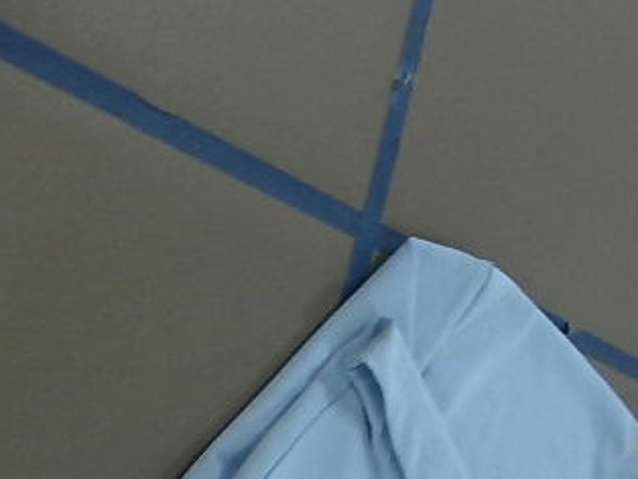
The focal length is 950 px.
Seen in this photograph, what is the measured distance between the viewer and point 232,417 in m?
0.305

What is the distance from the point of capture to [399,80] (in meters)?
0.358

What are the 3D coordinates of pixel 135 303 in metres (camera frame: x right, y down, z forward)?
(-0.056, 0.019, 0.282)

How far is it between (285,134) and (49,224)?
0.092 meters

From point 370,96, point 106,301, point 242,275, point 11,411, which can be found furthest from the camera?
point 370,96

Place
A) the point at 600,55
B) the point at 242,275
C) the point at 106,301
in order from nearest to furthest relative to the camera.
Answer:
the point at 106,301
the point at 242,275
the point at 600,55

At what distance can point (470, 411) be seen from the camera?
37.1 centimetres

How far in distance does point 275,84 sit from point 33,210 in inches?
3.83

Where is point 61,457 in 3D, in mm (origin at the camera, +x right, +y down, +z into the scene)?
(-74, 63, 265)

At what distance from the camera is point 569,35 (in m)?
0.425

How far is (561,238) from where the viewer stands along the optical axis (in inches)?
16.42

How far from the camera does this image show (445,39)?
0.375 metres

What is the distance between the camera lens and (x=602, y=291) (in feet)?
1.427

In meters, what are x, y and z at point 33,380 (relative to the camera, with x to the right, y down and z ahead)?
(-0.081, 0.040, 0.260)

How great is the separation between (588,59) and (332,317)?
186 millimetres

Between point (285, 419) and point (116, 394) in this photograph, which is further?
point (285, 419)

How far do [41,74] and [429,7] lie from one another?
0.538ft

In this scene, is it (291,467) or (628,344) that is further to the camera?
(628,344)

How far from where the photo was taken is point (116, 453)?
277 mm

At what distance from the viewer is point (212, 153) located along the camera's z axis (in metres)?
0.303

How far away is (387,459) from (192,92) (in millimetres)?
145

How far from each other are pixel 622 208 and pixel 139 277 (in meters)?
0.252

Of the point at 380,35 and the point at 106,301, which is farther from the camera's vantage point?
the point at 380,35
